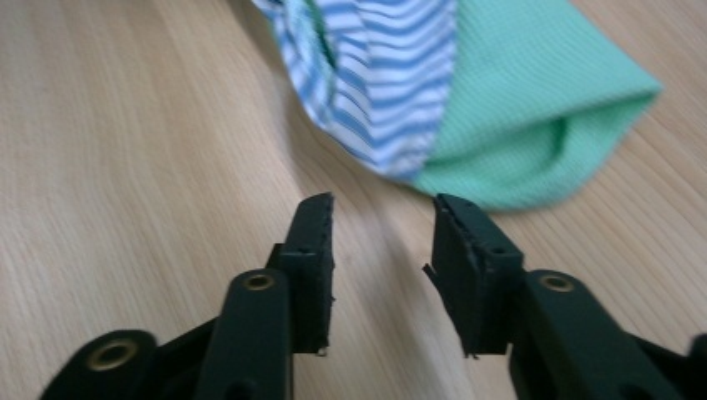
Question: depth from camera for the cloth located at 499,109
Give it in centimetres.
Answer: 13.8 cm

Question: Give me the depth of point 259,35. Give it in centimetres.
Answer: 15.8 cm

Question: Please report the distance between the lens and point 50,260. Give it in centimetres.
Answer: 11.8 cm

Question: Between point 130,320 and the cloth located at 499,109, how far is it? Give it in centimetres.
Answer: 14.8 cm

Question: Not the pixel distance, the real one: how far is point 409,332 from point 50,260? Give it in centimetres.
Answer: 12.0 cm

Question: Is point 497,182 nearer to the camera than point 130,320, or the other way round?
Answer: point 130,320

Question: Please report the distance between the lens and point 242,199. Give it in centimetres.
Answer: 13.2 cm

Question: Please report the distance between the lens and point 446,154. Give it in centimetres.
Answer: 13.4 cm

